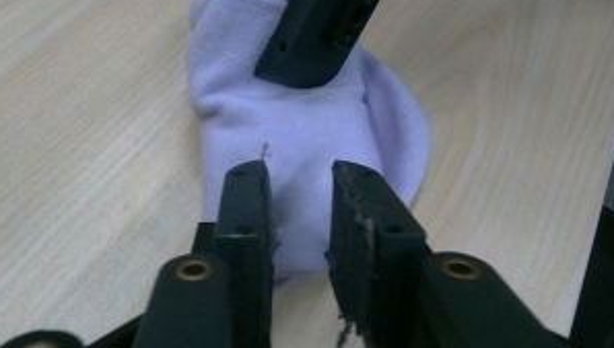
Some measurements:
What distance separates point [283, 9] from the camera? Measure in metres. Roughly is fine.

~0.12 metres

Depth to point [143, 209], please. Measure in metres. Roughly is fine.

~0.13 metres

Looking at this photo, what's the depth of point [573, 252]? Measure in metres. Roughly is fine.

~0.16 metres

Of point [460, 93] and point [444, 225], which sits deeper in the scene?

point [460, 93]

Estimate how far from the lens point [602, 165] is. Measure in metres. Roughly is fine.

~0.18 metres

Depth estimate for point [147, 17], please. Measure in metres. Roughly is fine.

~0.16 metres

